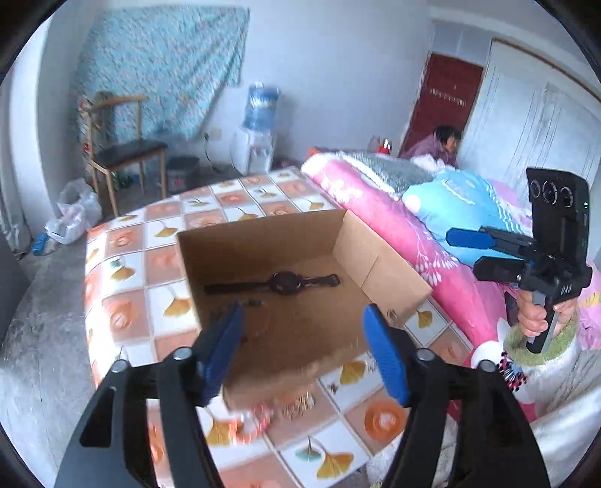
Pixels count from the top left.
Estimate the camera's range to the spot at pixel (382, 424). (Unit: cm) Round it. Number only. 23
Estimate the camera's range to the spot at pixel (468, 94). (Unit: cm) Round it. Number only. 156
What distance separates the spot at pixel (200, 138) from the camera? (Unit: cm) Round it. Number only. 153
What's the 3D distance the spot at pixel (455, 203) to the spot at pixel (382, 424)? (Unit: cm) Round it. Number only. 55
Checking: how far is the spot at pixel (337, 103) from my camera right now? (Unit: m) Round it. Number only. 1.85
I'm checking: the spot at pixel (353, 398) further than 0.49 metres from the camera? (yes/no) no
